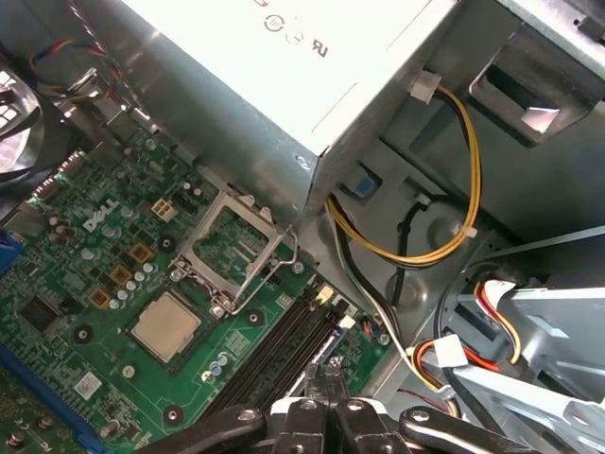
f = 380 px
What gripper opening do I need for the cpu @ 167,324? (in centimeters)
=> 3.4 centimeters
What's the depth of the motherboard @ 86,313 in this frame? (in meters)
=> 0.234 meters
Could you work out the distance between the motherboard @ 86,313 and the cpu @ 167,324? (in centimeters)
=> 5.4 centimeters
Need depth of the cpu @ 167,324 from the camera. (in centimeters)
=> 23.0 centimeters
